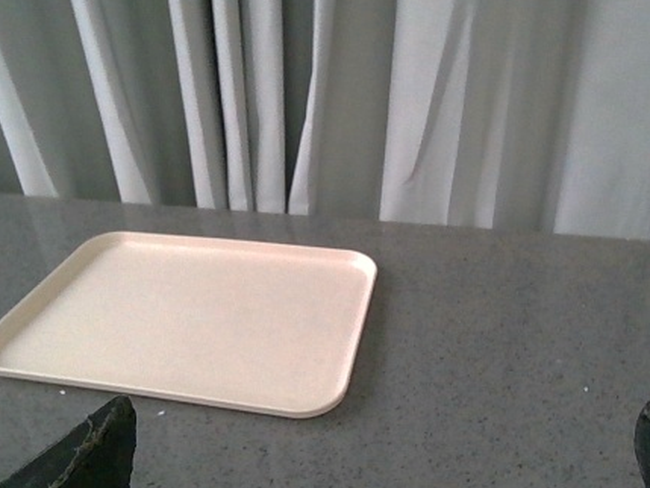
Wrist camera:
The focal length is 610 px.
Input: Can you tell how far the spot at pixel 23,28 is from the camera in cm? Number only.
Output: 67.6
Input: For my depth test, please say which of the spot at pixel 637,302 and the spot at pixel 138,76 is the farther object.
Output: spot at pixel 138,76
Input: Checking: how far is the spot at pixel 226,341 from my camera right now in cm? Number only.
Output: 49.7
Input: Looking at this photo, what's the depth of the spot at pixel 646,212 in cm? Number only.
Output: 60.9
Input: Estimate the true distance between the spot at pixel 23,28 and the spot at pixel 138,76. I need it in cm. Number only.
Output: 13.3
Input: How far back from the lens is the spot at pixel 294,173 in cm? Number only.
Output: 68.0
